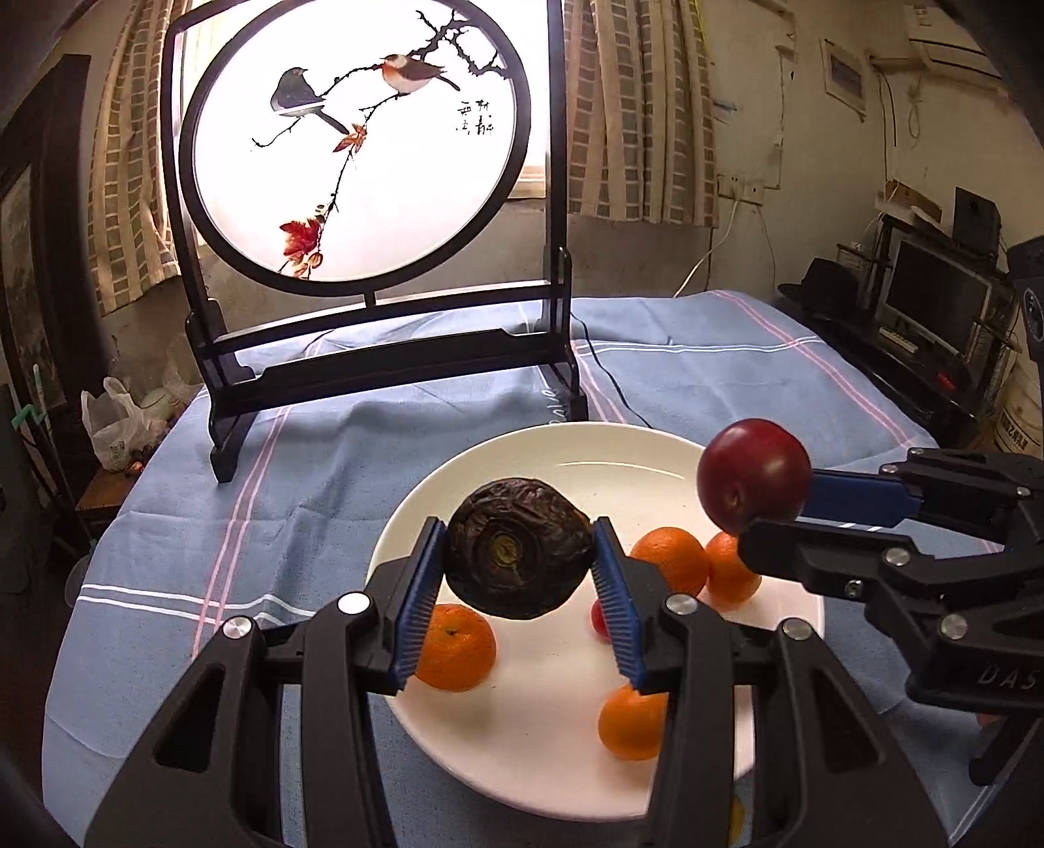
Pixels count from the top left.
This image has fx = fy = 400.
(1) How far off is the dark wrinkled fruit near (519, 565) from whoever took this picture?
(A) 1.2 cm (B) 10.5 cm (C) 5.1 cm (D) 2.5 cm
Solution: (B)
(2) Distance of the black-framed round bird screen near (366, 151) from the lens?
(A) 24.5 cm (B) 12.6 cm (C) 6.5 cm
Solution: (A)
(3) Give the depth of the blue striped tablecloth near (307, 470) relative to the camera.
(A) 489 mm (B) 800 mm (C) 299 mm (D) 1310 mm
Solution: (C)
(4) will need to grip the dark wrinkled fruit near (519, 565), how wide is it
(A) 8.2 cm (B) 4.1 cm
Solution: (B)
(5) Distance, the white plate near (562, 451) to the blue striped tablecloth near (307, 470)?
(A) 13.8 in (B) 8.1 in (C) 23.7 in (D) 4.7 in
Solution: (B)
